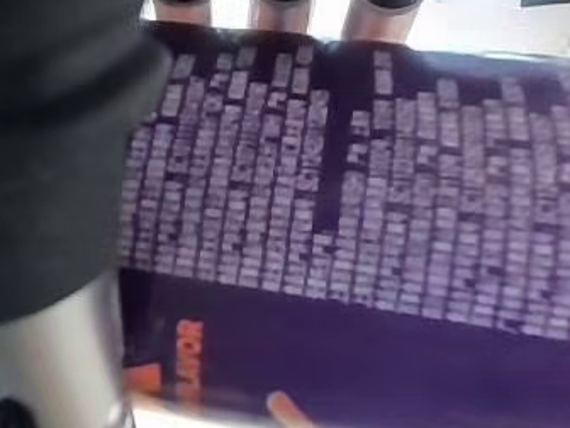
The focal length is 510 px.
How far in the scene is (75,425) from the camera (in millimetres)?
73

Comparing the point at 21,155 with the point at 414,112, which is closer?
the point at 21,155

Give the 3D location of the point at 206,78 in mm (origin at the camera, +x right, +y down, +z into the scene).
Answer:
(-15, -26, 95)

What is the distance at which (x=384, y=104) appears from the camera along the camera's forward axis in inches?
3.79

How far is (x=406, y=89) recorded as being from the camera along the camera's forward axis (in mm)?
98

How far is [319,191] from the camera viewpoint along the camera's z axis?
0.292ft

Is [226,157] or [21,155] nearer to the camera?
[21,155]

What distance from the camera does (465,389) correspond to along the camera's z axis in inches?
3.41

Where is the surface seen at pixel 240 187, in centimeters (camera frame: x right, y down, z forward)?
(-0.8, -0.5, 8.8)

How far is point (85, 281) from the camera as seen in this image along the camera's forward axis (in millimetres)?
65

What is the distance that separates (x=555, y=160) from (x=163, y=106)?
0.217 ft

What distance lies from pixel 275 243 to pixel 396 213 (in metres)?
0.020

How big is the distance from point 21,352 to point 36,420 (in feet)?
0.038

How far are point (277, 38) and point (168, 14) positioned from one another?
2.8 cm

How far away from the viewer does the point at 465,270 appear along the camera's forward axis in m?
0.089

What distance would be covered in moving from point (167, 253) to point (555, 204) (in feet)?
0.208

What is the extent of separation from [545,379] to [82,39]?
0.081 m

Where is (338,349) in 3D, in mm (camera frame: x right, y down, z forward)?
(8, 22, 87)

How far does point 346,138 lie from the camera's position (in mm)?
92

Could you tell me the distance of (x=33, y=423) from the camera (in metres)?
0.069
